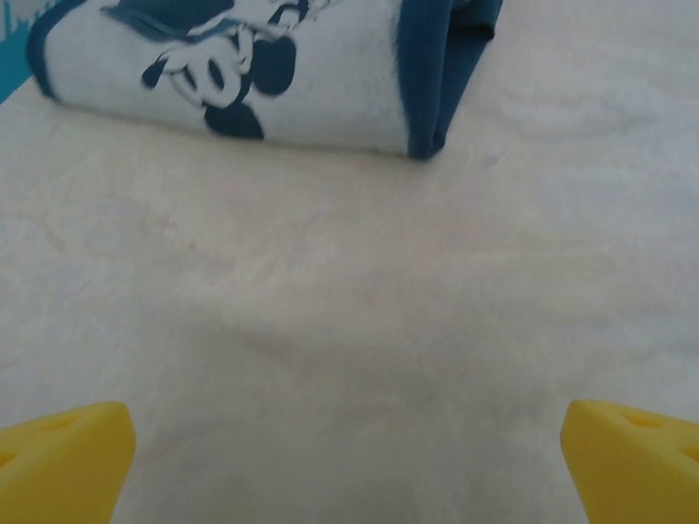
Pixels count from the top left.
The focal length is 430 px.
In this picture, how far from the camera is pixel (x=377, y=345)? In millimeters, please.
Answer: 151
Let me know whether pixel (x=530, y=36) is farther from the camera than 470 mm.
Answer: no
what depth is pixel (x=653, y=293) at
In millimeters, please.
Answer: 156
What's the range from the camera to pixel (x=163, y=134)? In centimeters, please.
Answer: 21.1
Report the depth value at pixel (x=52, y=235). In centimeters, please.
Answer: 18.3
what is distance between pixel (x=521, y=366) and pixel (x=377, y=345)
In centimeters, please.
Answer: 4.9
